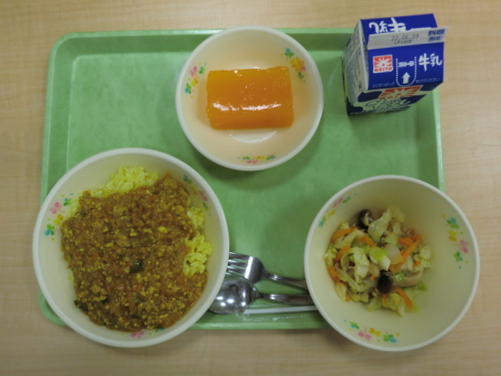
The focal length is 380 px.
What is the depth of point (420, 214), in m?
0.283
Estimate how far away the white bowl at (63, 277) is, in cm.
31.8
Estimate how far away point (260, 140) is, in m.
0.316
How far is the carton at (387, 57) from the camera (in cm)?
31.3
